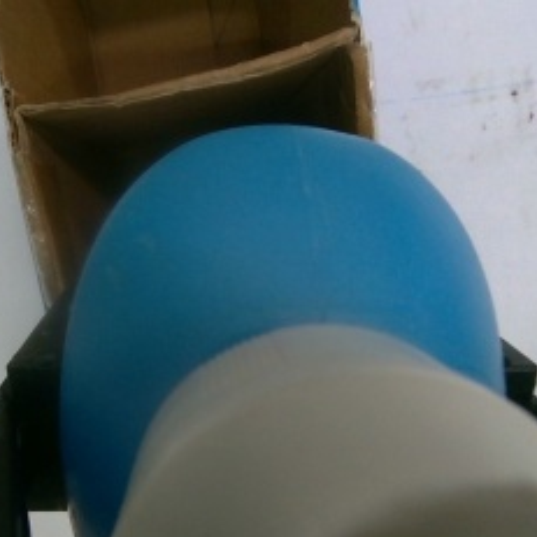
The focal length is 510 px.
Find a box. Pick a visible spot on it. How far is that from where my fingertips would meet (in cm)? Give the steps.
Where the fingertips would meet: at (243, 309), depth ≈ 11.2 cm
Box: at (133, 75), depth ≈ 29.7 cm
Forward = object depth − fingertip depth = 29.7 − 11.2 = 18.5 cm
Right of the fingertips ≈ -4.7 cm
Down from the fingertips ≈ -12.7 cm
Distance = √(forward² + right² + down²) = √(18.5² + (-4.7)² + (-12.7)²) = 22.9 cm
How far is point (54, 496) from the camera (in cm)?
9.5
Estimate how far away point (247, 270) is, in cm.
7.9
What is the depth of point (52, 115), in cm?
14.6
